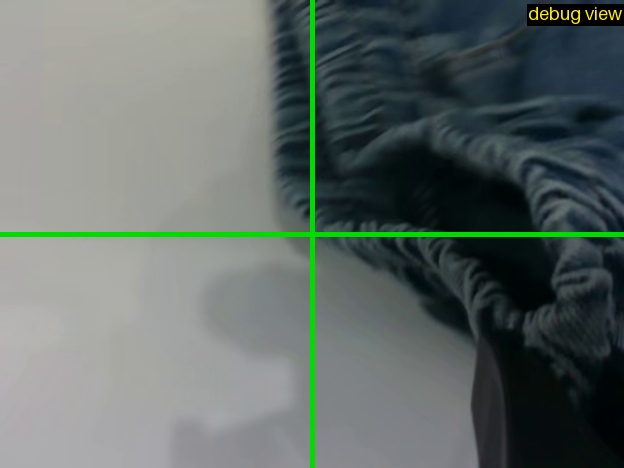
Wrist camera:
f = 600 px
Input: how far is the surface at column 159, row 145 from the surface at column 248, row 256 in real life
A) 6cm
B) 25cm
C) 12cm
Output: A)
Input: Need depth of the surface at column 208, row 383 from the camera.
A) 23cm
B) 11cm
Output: A)
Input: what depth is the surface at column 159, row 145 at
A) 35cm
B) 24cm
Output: B)
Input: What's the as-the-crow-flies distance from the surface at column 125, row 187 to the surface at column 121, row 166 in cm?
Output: 1cm.
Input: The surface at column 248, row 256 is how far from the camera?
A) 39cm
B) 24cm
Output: B)
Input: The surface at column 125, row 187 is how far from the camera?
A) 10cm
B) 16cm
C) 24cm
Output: C)
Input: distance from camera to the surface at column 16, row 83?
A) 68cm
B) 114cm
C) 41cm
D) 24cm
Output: D)
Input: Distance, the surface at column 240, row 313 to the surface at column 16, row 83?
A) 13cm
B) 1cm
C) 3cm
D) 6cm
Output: A)
